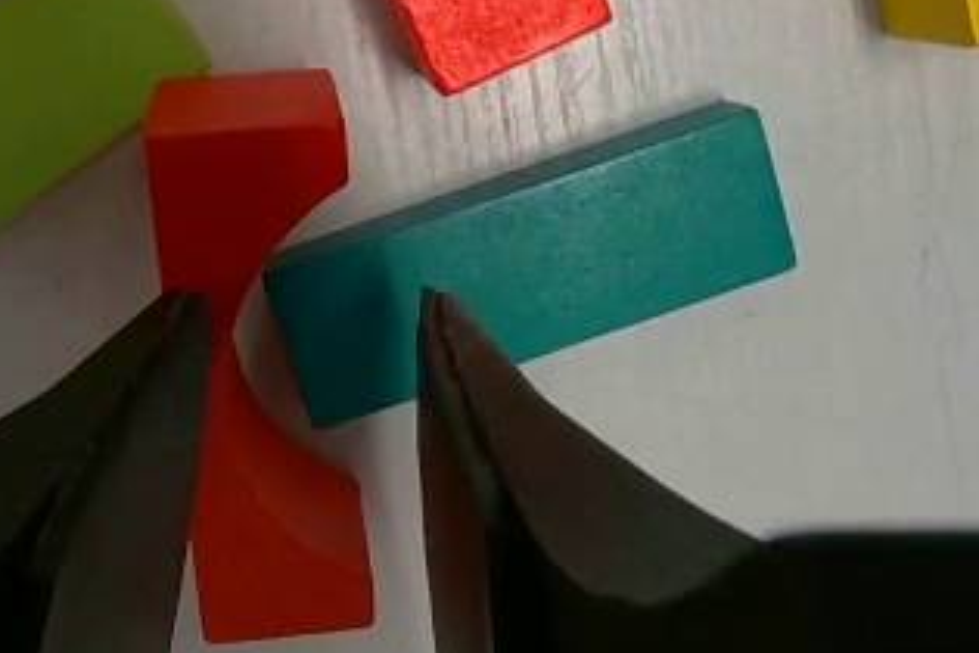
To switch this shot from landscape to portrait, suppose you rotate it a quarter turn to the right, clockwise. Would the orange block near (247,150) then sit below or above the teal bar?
above
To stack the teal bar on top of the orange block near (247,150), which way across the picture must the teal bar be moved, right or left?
left
